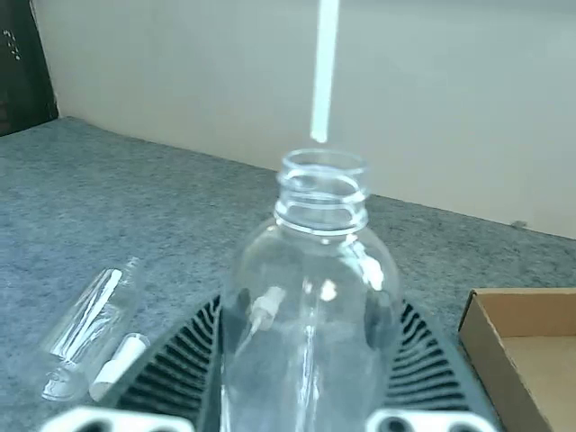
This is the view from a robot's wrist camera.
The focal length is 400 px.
Which is more close to camera, the dip tube at (325, 63) or the point at (543, 26)? -> point at (543, 26)
Based on this photo, what's the distance between the point at (544, 193) and the dip tube at (325, 63) in mm? Digits only. -> 263
What's the range from the camera to the point at (145, 212) in mm? Digits only. -> 430
